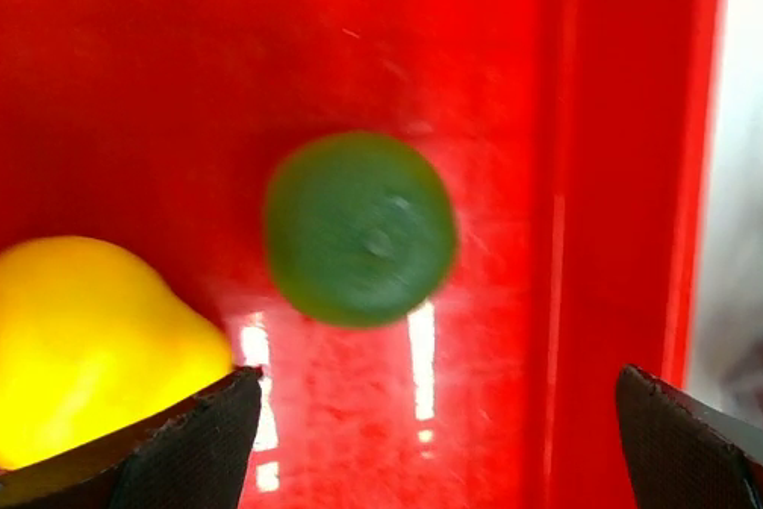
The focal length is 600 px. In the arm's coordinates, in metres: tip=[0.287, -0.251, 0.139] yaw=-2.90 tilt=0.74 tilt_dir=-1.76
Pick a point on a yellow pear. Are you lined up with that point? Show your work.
Yellow pear: pixel (65, 349)
Where the gripper would land, going straight down: (364, 308)
Offset right in the picture ≈ -0.092 m
Offset up in the picture ≈ -0.003 m
Picture right, in the arm's axes = (cos(yaw), sin(yaw)) = (cos(-2.90), sin(-2.90)) = (-0.971, -0.239)
Picture up, in the arm's axes = (-sin(yaw), cos(yaw)) = (0.239, -0.971)
Move = offset right · picture right + offset up · picture up = -0.092 · (-0.971, -0.239) + (-0.003) · (0.239, -0.971) = (0.089, 0.025) m
New position = tip + move = (0.287, -0.251) + (0.089, 0.025) = (0.376, -0.226) m
Distance to move = √(0.089² + 0.025²) = 0.092 m
Lined up (within 0.02 m)? 0.092 ≥ 0.02, so no
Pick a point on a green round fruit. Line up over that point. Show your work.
Green round fruit: pixel (359, 227)
Where the gripper would land, going straight down: (364, 308)
Offset right in the picture ≈ -0.001 m
Offset up in the picture ≈ 0.029 m
Picture right, in the arm's axes = (cos(yaw), sin(yaw)) = (cos(-2.90), sin(-2.90)) = (-0.971, -0.239)
Picture up, in the arm's axes = (-sin(yaw), cos(yaw)) = (0.239, -0.971)
Move = offset right · picture right + offset up · picture up = -0.001 · (-0.971, -0.239) + 0.029 · (0.239, -0.971) = (0.008, -0.028) m
New position = tip + move = (0.287, -0.251) + (0.008, -0.028) = (0.295, -0.279) m
Distance to move = √(0.008² + (-0.028)²) = 0.029 m
Lined up to begin with (within 0.02 m)? 0.029 ≥ 0.02, so no
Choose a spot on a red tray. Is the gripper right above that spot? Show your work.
Red tray: pixel (619, 167)
Where the gripper would land, going straight down: (364, 308)
Offset right in the picture ≈ 0.116 m
Offset up in the picture ≈ 0.049 m
Picture right, in the arm's axes = (cos(yaw), sin(yaw)) = (cos(-2.90), sin(-2.90)) = (-0.971, -0.239)
Picture up, in the arm's axes = (-sin(yaw), cos(yaw)) = (0.239, -0.971)
Move = offset right · picture right + offset up · picture up = 0.116 · (-0.971, -0.239) + 0.049 · (0.239, -0.971) = (-0.101, -0.075) m
New position = tip + move = (0.287, -0.251) + (-0.101, -0.075) = (0.186, -0.326) m
Distance to move = √((-0.101)² + (-0.075)²) = 0.126 m
Lined up (within 0.02 m)? 0.126 ≥ 0.02, so no
